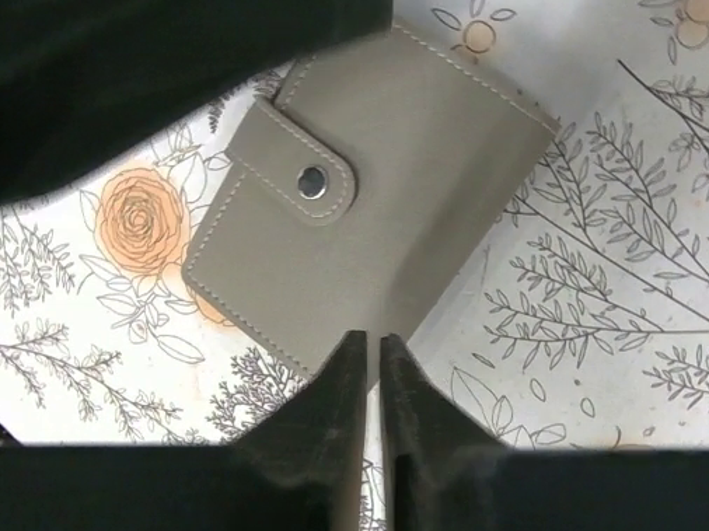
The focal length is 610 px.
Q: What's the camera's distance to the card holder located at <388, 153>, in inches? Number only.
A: 6.8
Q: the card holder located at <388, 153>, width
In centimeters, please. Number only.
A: 7.9
